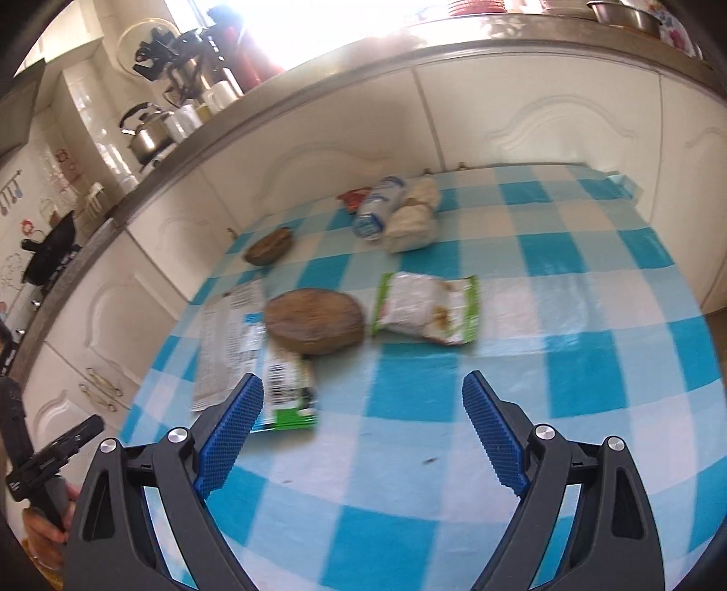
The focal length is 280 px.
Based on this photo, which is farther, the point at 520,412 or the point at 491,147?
the point at 491,147

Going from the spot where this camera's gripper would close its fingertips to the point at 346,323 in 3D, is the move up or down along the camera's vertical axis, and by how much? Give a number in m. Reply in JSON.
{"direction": "up", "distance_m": 0.021}

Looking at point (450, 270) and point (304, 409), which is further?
point (450, 270)

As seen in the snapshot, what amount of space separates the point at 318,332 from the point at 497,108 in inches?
13.84

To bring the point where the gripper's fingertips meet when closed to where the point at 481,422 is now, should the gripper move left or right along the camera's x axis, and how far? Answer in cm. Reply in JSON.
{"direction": "right", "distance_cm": 4.1}

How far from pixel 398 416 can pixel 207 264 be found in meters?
0.658

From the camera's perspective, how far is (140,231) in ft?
1.901

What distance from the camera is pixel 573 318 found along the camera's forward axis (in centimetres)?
15.3

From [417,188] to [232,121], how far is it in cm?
30.3

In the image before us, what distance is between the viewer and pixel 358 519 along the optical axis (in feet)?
0.392

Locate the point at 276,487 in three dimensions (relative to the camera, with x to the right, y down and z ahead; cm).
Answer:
(-5.8, 12.0, 14.6)

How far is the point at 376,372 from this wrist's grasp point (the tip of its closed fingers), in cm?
5.7

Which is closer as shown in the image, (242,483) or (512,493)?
(512,493)

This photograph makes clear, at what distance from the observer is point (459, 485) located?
0.117 metres

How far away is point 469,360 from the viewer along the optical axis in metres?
0.166

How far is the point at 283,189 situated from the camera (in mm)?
439

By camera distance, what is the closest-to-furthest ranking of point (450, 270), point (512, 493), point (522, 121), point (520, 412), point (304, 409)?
point (520, 412) < point (512, 493) < point (304, 409) < point (450, 270) < point (522, 121)

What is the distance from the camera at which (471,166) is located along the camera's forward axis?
0.349m

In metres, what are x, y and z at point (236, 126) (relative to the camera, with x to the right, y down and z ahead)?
(-0.198, -0.269, 0.336)

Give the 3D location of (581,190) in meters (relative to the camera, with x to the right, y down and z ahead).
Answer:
(0.255, -0.131, 0.238)

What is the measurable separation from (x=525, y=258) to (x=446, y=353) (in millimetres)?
111

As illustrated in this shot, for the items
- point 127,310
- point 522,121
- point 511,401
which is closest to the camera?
point 511,401

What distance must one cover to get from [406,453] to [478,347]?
3.18 inches

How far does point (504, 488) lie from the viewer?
0.348 feet

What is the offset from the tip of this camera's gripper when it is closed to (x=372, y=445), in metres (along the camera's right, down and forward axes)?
(0.003, 0.048, 0.021)

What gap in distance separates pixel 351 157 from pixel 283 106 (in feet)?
0.432

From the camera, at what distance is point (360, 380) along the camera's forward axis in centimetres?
18.5
